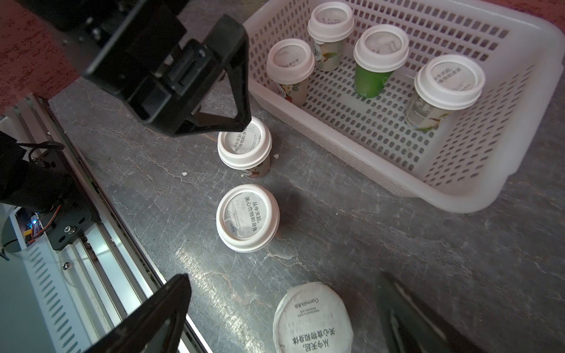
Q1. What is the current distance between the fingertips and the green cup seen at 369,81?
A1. approx. 31.0 centimetres

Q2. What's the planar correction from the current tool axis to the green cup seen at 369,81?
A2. right: 13.6 centimetres, up: 6.9 centimetres

